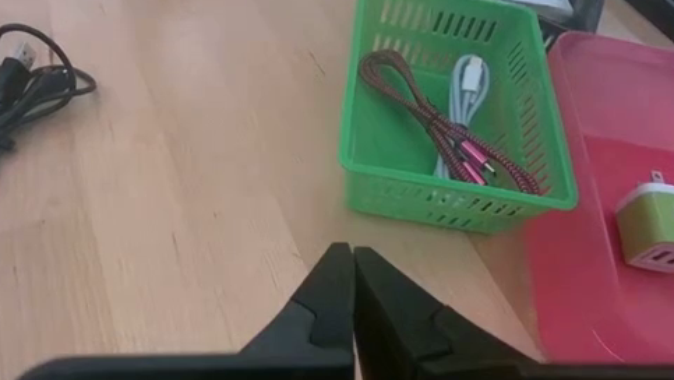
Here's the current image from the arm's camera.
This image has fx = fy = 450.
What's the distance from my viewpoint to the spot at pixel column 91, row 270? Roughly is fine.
That's 8 inches.
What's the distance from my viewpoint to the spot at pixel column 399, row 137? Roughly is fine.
That's 11 inches.
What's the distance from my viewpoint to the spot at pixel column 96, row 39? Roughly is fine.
That's 12 inches.
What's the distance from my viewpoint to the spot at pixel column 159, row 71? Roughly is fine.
That's 11 inches.
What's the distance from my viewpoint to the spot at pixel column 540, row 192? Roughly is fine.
That's 9 inches.
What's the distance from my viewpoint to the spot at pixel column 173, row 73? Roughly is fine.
That's 11 inches.
